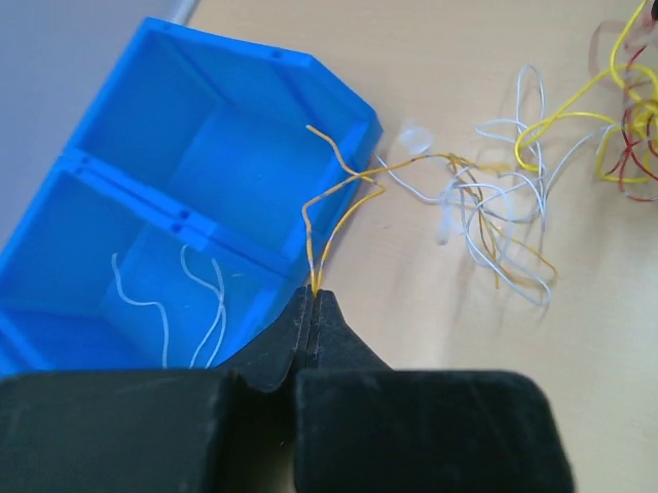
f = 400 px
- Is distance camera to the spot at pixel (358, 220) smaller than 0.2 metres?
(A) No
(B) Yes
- (A) No
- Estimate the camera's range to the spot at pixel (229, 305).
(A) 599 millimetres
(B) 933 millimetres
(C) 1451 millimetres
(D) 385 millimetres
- (D) 385 millimetres
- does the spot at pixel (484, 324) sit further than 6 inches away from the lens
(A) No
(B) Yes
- (B) Yes
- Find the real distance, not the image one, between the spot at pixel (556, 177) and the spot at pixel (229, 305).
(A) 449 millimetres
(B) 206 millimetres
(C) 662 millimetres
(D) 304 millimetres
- (D) 304 millimetres
